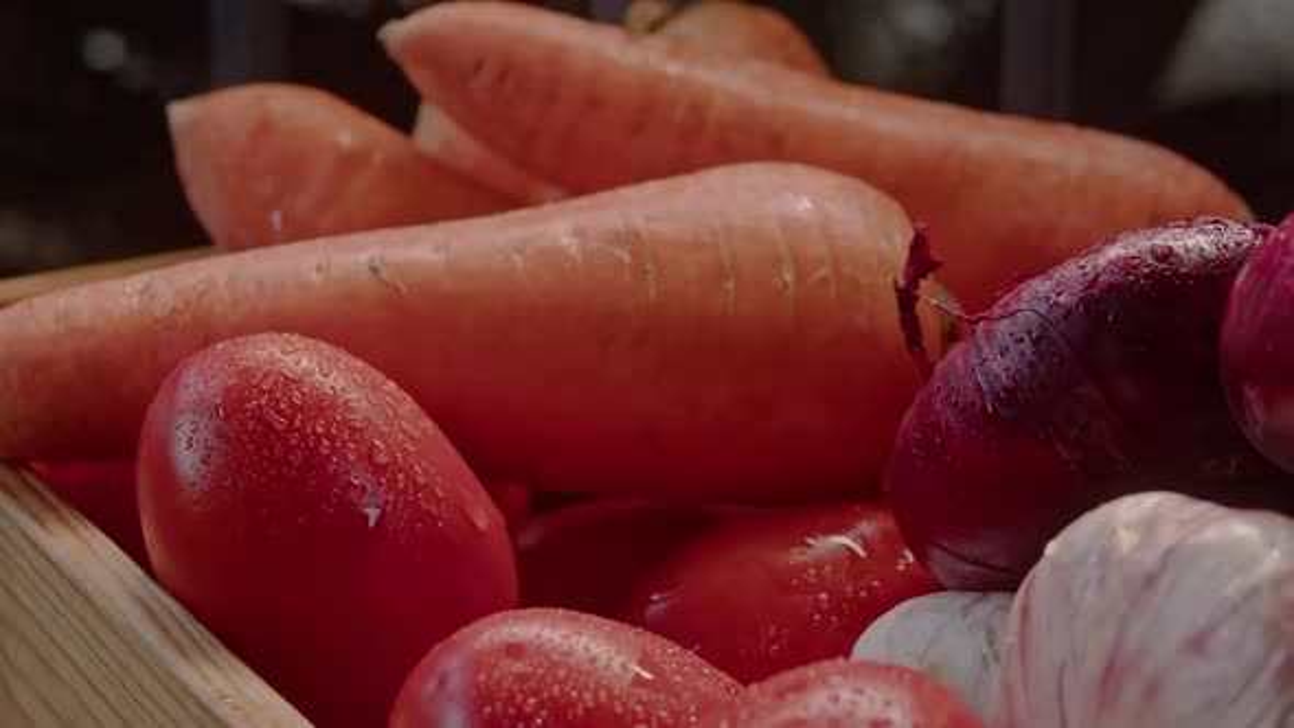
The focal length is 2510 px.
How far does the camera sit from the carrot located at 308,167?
0.509 m
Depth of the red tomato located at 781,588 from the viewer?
0.370 m
